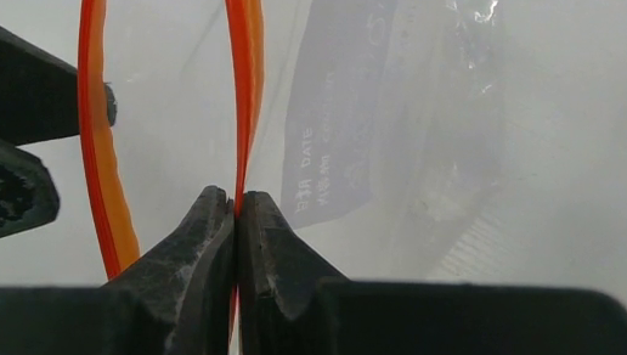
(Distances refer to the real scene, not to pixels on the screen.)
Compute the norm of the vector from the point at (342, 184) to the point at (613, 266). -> 0.174 m
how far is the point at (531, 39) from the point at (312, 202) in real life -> 0.192 m
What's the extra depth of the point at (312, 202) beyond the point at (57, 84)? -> 0.216 m
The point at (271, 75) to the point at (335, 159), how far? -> 0.081 m
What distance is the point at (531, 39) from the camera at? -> 0.384 m
